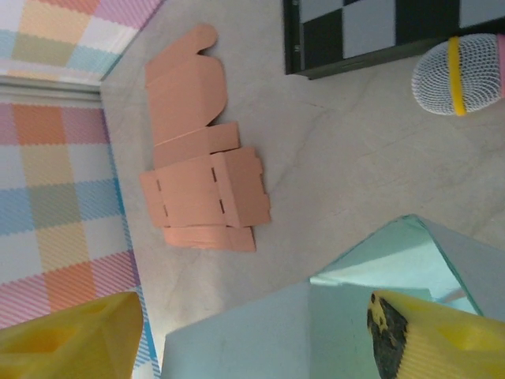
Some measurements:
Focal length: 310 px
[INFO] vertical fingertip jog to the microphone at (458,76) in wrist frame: Up 5.2 cm.
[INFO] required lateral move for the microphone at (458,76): Right.
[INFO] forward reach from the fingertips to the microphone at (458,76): 13.4 cm.
